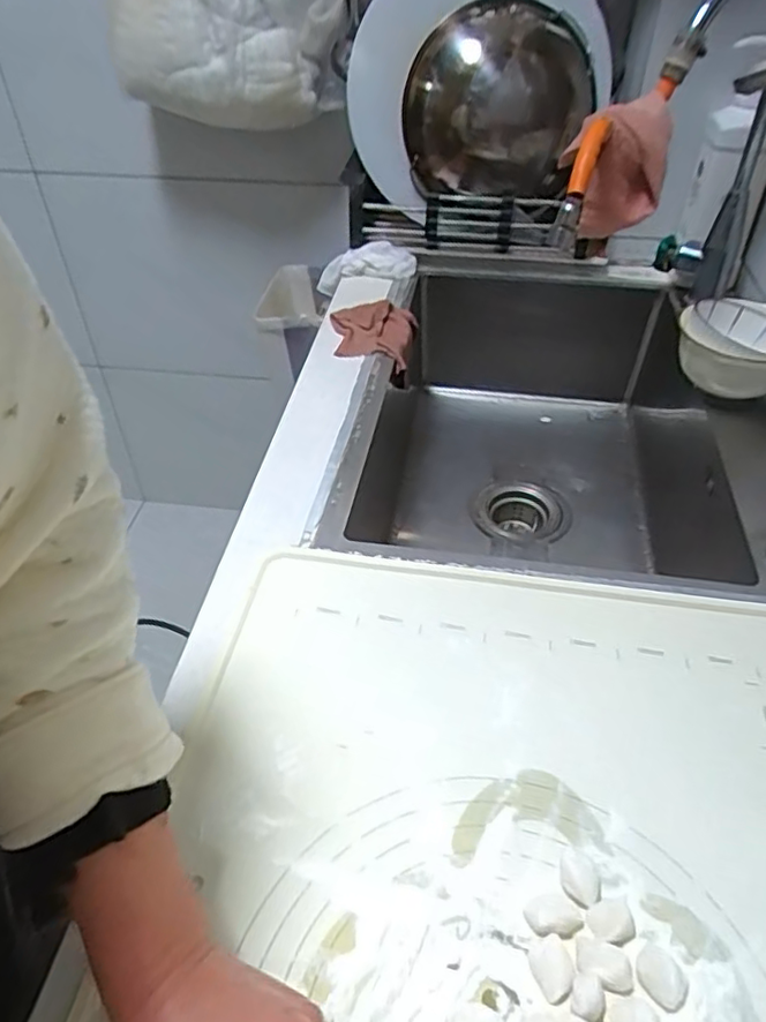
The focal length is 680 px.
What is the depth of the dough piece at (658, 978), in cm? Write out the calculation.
Edge pixels: (640, 950), (684, 1004)
Real size ≈ 3.7 cm
Size in the image = √((684 - 640)² + (1004 - 950)²) = 70 px
Depth = focal length · real size / size in the image = 680 · 3.7 / 70 = 35.9 cm
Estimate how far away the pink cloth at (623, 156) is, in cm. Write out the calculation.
Edge pixels: (614, 104), (613, 234)
Real size ≈ 13.0 cm
Size in the image = √((614 - 613)² + (234 - 104)²) = 130 px
Depth = focal length · real size / size in the image = 680 · 13.0 / 130 = 68.0 cm
